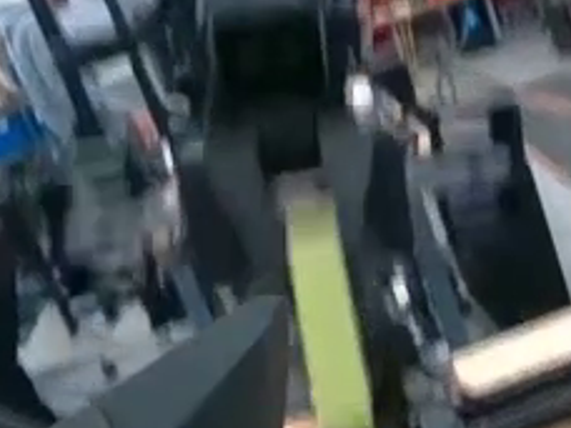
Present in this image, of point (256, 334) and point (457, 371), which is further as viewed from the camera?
point (457, 371)

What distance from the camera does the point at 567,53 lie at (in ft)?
18.332

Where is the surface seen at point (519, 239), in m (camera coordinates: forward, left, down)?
(2.484, -0.739, 0.079)

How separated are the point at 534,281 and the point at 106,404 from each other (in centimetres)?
258.1

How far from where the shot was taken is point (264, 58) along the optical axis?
1.089ft

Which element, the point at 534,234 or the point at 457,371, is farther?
the point at 534,234

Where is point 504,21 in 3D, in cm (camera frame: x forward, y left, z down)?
(551.1, -154.2, -135.8)

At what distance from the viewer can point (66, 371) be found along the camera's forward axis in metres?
3.430

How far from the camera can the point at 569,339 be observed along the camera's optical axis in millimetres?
776

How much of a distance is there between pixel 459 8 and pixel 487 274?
3.456 m

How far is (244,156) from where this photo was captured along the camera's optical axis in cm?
31.1

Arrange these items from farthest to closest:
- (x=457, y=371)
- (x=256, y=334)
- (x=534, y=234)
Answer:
(x=534, y=234), (x=457, y=371), (x=256, y=334)

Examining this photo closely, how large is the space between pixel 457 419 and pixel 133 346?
2.849 m

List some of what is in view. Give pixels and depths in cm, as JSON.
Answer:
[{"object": "held lime block", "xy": [321, 334], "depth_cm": 23.7}]

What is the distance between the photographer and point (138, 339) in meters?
3.446

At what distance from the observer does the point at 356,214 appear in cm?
28.5

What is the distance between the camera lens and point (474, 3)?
5.499 metres

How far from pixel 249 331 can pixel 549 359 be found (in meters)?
0.720
